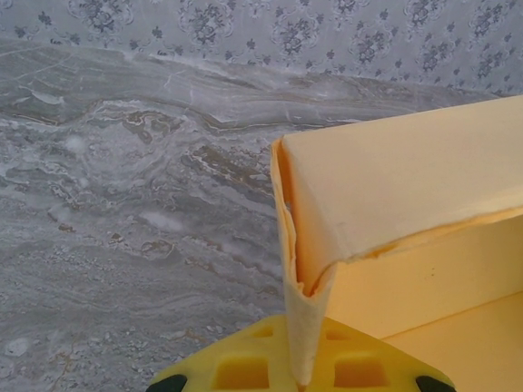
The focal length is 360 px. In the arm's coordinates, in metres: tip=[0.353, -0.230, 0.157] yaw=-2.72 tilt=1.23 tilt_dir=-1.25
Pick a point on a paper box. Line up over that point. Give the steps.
Paper box: pixel (430, 223)
Spot straight below the gripper: (300, 339)
Offset right in the image ≈ 0.008 m
Offset up in the image ≈ -0.002 m
Image right, in the arm's axes = (cos(yaw), sin(yaw)) = (cos(-2.72), sin(-2.72)) = (-0.912, -0.409)
Image up, in the arm's axes = (-sin(yaw), cos(yaw)) = (0.409, -0.912)
Move = offset right * image right + offset up * image up = 0.008 * (-0.912, -0.409) + (-0.002) * (0.409, -0.912) = (-0.008, -0.001) m
New position = tip + move = (0.353, -0.230) + (-0.008, -0.001) = (0.345, -0.231) m
Distance to move = sqrt((-0.008)^2 + (-0.001)^2) = 0.008 m
Already lined up (within 0.02 m)? 0.008 < 0.02, so yes
